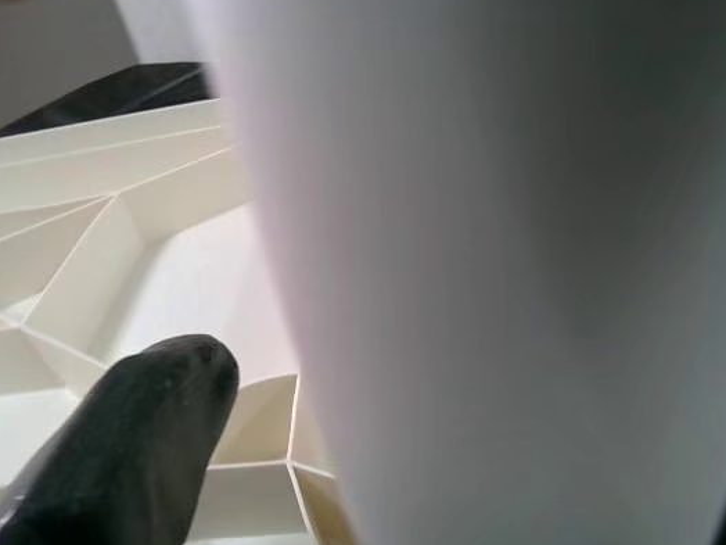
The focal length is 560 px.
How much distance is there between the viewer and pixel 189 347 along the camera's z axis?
8.7cm

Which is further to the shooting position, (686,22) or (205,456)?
(205,456)

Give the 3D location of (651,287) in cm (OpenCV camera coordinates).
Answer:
(3.4, 0.2, 6.7)

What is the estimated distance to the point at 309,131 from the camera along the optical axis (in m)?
0.058

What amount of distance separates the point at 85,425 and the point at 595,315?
6.2cm

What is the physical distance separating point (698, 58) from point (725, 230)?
2.3 centimetres

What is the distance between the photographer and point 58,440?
6.6 centimetres

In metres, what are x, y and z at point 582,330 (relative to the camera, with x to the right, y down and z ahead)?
(0.026, 0.007, 0.066)

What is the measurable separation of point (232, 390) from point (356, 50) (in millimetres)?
53

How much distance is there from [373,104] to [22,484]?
5.6 centimetres

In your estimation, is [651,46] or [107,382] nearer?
[651,46]

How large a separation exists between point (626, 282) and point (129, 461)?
61 millimetres

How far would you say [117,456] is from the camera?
63 mm

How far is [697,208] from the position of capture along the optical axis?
0.064 meters

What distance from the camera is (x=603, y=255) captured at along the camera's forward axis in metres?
0.062

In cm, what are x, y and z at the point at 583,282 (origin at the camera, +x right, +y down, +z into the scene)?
(2.5, 0.1, 6.3)

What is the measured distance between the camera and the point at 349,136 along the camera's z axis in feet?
0.188

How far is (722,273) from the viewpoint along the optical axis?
0.071 metres

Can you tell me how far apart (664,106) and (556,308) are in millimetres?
23

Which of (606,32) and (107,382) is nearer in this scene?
(606,32)

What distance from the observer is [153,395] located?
0.228 ft
